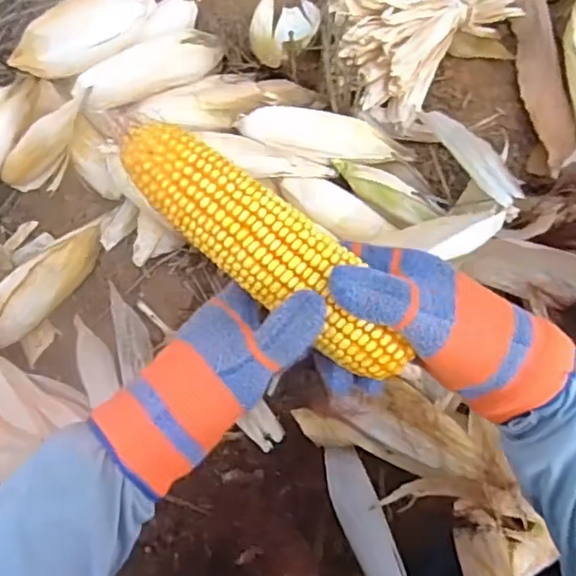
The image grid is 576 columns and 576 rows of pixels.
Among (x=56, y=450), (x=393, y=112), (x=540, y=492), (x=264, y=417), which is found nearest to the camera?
(x=56, y=450)

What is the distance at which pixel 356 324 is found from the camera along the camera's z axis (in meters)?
0.30

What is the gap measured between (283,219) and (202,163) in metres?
0.05

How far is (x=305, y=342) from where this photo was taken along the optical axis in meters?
0.29

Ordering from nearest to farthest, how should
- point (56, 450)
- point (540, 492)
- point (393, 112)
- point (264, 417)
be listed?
point (56, 450) → point (540, 492) → point (264, 417) → point (393, 112)

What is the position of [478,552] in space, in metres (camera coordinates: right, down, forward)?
(0.183, 0.260, 0.633)

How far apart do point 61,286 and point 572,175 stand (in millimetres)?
632

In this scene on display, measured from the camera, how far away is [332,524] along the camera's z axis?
2.354 feet

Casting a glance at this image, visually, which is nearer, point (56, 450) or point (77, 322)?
point (56, 450)

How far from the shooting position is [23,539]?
26.5cm

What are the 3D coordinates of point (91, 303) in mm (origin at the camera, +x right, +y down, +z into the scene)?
(-277, 22, 800)

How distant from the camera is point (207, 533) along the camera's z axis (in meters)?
0.72

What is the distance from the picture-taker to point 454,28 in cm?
82.9

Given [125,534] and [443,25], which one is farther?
[443,25]

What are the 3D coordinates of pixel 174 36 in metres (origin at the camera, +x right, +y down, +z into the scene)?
(-0.162, -0.356, 0.803)

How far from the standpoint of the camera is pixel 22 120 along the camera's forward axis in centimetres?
78.9

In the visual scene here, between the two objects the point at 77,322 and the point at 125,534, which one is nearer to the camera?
the point at 125,534

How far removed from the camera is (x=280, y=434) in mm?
746

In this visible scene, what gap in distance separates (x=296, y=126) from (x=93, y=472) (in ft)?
1.93

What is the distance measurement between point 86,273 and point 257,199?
1.813ft

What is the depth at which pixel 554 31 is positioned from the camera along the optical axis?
2.812ft

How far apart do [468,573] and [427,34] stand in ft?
2.11

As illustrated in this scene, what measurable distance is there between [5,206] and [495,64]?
747 mm
